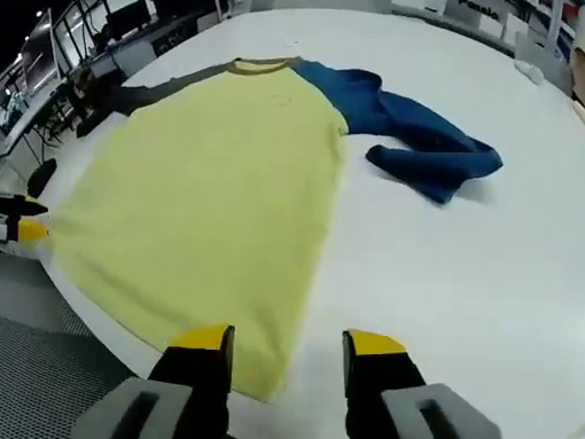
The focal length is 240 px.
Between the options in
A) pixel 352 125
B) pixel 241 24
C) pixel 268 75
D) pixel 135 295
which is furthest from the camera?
pixel 241 24

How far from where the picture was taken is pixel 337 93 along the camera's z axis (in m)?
0.276

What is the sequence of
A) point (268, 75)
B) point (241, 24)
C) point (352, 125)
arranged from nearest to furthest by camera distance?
point (352, 125) < point (268, 75) < point (241, 24)

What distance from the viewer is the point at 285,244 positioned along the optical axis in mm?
175

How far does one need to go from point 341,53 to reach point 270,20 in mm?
489

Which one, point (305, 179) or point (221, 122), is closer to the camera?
point (305, 179)

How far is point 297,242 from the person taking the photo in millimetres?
175

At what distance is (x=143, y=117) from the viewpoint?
309mm

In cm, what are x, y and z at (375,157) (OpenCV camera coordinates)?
(7.6, -5.6, 20.7)

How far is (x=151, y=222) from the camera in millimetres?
197

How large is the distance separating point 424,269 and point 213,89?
362mm

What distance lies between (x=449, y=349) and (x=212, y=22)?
2.785 meters

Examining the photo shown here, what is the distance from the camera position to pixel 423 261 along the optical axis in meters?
0.158

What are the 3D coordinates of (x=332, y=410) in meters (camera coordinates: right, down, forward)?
(0.026, 0.116, 0.112)

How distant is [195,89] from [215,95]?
0.192ft

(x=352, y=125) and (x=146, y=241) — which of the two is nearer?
(x=146, y=241)

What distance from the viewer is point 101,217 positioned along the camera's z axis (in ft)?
0.688

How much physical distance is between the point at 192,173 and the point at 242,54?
1.170 feet

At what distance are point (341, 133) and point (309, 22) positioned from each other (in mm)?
601

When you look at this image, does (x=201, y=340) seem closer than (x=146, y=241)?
Yes

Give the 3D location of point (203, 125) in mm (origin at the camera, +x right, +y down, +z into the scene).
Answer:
(-109, -117, 269)

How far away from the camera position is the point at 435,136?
20.0 cm

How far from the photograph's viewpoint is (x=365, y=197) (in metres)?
0.192
